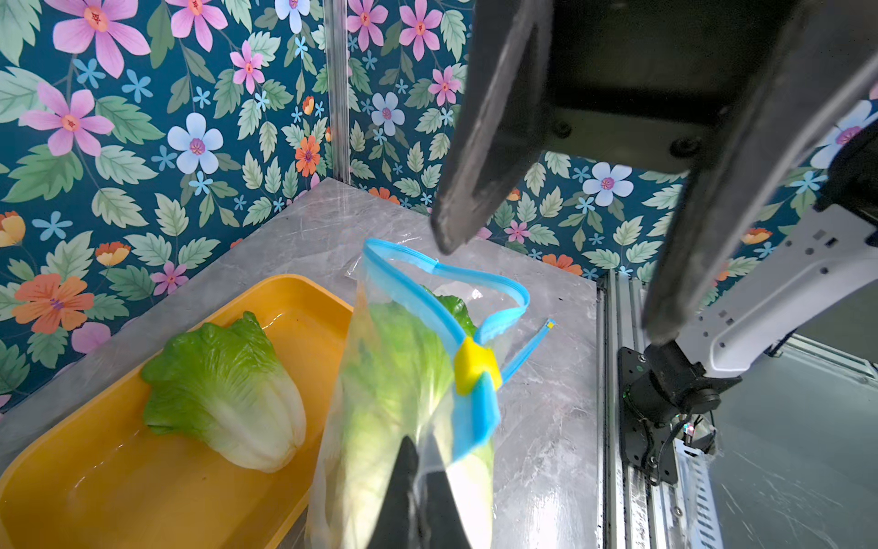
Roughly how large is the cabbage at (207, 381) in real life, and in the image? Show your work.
Real span ≈ 16.6 cm
Endpoints: (180, 334), (257, 469)
Span in the image = √((257 - 180)² + (469 - 334)²) = 155 px
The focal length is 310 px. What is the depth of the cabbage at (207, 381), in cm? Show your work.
Depth = focal length · real span / span in the image = 310 · 16.6 / 155 = 33.2 cm
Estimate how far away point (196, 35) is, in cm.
42.6
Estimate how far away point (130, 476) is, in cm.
34.1
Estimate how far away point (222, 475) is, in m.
0.36
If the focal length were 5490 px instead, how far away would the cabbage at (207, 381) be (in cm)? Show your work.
Depth = focal length · real span / span in the image = 5490 · 16.6 / 155 = 588.0 cm
